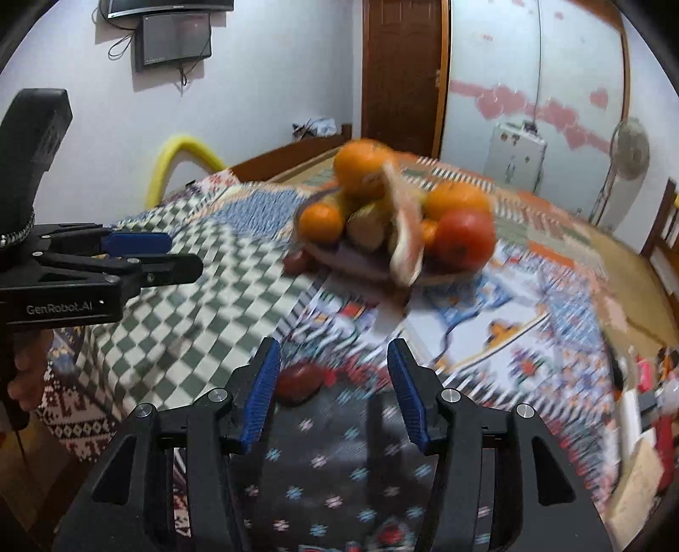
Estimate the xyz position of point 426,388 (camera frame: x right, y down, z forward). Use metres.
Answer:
(0.032, 0.036, 0.080)

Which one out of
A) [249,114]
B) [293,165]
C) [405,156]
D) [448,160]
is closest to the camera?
[293,165]

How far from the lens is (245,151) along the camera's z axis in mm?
1447

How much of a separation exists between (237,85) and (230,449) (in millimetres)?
1703

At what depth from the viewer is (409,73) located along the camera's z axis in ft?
6.165

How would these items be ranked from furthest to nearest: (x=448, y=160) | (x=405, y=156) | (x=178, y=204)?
(x=448, y=160) → (x=405, y=156) → (x=178, y=204)

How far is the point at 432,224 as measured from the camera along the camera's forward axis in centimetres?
21.1

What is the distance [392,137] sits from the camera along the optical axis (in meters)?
2.423

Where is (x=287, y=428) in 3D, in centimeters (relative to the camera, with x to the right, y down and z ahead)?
(-2.3, 7.6, 12.0)

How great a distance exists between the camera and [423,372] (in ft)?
0.295

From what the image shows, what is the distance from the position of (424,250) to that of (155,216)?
0.366 m

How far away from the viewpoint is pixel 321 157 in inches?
43.38

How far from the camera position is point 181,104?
0.922 meters

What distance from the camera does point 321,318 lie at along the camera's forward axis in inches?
7.12

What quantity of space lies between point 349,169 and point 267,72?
1.720 m

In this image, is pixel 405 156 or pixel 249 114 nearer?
pixel 405 156

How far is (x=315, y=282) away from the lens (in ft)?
0.687

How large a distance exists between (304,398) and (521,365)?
0.151 m

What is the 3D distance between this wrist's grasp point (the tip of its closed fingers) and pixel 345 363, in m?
0.027

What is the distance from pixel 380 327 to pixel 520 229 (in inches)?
30.65

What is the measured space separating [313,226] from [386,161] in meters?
0.078

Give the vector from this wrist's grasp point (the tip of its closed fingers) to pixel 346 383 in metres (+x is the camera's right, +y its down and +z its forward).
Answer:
(0.008, 0.021, 0.013)

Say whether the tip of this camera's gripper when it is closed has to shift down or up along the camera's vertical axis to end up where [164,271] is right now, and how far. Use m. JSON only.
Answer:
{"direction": "up", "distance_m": 0.042}

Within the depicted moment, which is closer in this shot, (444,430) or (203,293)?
(444,430)

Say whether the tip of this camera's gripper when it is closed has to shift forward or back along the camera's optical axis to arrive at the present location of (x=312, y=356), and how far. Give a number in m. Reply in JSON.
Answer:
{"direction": "forward", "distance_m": 0.027}

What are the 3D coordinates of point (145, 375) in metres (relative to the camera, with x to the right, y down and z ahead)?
(-0.125, 0.063, 0.136)

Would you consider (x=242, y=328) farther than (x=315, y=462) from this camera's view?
Yes
